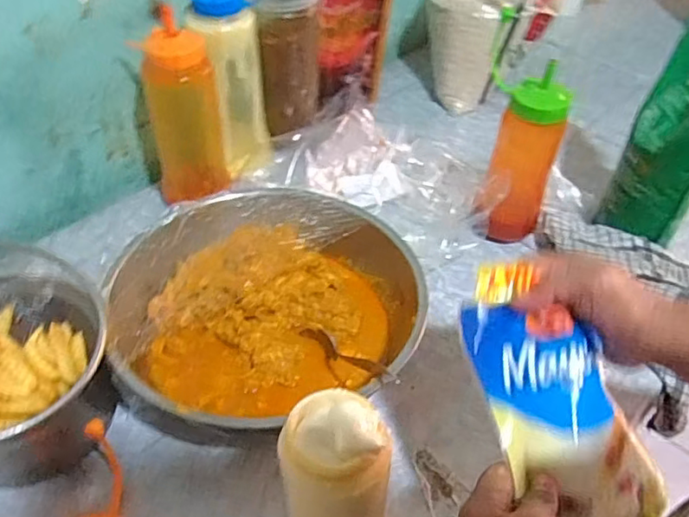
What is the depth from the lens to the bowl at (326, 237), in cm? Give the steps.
Edge pixels: (106, 314), (427, 314)
Real size across the view ≈ 31.1 cm
Size in pixels = 427 - 106 = 321 px
Focal length ≈ 590 px
Depth = focal length * real size / size in pixels = 590 * 31.1 / 321 = 57.2 cm
